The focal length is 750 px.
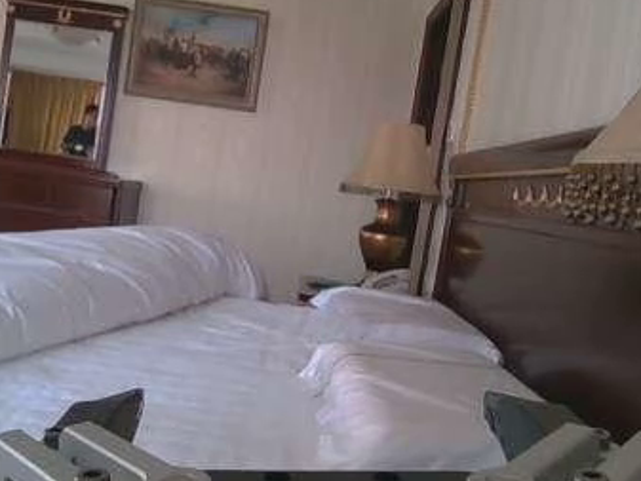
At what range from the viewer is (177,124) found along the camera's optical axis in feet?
14.50

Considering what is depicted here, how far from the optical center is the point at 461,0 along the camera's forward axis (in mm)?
3354

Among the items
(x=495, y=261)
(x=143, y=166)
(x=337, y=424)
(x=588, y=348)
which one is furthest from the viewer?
(x=143, y=166)

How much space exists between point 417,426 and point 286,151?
3503 mm

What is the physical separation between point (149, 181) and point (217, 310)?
7.594 feet

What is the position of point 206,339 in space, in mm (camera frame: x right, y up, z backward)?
(-293, -252, -1888)

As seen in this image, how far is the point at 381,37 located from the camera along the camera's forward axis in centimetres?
442.4

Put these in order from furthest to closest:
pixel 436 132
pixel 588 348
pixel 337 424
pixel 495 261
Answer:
1. pixel 436 132
2. pixel 495 261
3. pixel 588 348
4. pixel 337 424

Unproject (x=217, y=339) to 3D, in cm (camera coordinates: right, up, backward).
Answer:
(-26.7, -25.5, -191.3)

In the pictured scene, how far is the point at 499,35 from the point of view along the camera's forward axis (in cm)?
263.8

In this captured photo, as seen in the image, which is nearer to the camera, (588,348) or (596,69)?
(588,348)

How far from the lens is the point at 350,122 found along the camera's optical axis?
4450 mm

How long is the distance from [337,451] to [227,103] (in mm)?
3552

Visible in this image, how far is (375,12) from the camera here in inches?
173.82

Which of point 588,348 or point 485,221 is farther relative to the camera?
point 485,221

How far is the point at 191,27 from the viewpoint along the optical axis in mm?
4376

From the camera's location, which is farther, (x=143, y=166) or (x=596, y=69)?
(x=143, y=166)

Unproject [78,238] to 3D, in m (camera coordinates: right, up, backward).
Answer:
(-0.600, 0.005, -1.815)

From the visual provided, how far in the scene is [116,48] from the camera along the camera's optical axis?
4345 millimetres

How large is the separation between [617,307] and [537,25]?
3.789 ft

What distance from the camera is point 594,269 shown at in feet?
4.69

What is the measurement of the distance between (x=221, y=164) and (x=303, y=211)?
566 millimetres

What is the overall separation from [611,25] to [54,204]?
3.13 m
